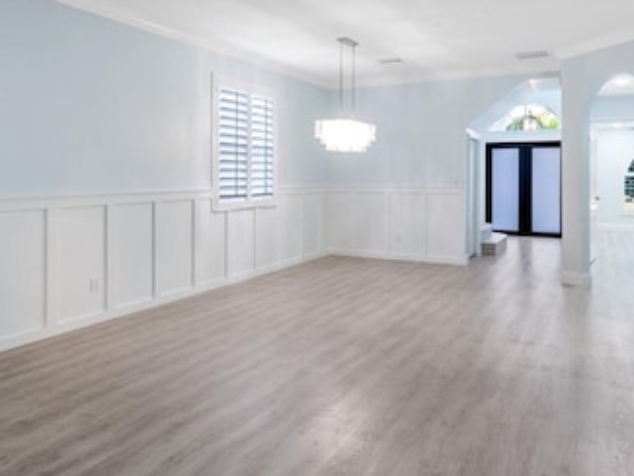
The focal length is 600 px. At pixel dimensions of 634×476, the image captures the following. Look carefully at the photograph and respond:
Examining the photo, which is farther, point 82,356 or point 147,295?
point 147,295

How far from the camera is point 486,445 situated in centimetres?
275

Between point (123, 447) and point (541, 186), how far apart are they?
11953mm

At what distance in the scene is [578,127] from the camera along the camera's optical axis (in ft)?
22.3

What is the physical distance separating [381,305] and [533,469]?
3.35m

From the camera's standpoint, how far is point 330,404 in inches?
129

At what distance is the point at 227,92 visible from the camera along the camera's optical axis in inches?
267

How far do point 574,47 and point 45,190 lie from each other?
18.3ft

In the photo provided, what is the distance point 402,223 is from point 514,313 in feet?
11.2

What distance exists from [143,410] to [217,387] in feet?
1.64

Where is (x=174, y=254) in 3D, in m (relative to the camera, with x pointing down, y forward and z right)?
(0.17, 6.03, -1.42)

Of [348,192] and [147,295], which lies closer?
[147,295]

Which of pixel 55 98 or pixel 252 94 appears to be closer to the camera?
pixel 55 98

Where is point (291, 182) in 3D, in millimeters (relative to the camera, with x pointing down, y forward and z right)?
(-748, 8195, -342)

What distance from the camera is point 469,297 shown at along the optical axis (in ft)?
20.4

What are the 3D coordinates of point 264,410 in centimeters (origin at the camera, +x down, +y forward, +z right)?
(92, 319, -28)

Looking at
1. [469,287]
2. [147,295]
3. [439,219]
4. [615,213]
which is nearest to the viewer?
[147,295]

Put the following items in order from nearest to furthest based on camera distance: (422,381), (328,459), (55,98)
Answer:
(328,459), (422,381), (55,98)

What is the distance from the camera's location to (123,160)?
17.6ft

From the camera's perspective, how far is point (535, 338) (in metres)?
4.63

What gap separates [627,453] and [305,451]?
4.71 feet

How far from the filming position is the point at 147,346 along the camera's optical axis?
4.44m

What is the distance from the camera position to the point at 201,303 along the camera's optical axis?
596 cm
